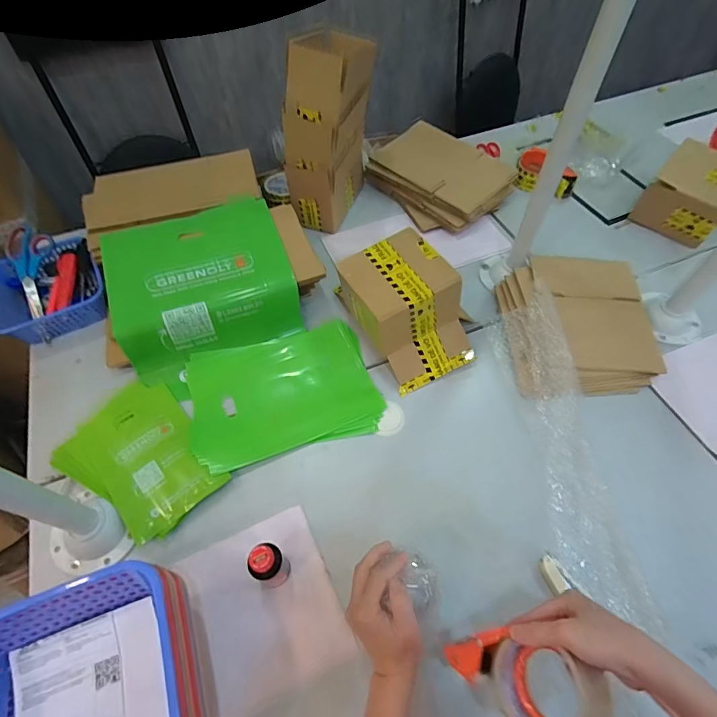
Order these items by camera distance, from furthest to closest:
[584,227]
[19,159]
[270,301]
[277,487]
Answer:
[19,159] > [584,227] > [270,301] > [277,487]

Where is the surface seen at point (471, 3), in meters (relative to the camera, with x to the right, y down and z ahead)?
(0.372, -1.167, 1.381)

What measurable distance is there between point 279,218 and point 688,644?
35.27 inches

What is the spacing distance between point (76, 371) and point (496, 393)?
74.6 centimetres

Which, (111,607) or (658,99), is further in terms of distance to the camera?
(658,99)

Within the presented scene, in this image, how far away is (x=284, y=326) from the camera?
770 millimetres

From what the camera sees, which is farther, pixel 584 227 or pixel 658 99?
pixel 658 99

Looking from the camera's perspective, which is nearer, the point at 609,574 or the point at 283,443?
the point at 609,574

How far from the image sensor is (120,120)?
122.3cm

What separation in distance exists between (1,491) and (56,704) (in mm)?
228

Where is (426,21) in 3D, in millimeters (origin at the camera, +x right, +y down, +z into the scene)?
(220, -1086, 1355)

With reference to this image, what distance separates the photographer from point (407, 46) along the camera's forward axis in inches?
54.31

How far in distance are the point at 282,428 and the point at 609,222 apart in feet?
2.830

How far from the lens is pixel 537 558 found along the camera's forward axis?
22.75 inches

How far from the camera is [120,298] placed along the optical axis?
2.318 ft

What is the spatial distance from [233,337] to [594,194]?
2.983 feet

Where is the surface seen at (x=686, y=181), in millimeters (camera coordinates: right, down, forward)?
(655, -353, 840)

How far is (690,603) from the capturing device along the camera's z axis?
554mm

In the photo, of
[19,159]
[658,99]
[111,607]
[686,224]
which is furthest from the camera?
[658,99]

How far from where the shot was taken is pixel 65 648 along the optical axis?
45.5 centimetres

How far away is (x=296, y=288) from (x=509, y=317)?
39.9 centimetres

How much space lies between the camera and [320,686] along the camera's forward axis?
1.677 ft

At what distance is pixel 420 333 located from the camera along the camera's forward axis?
0.725m
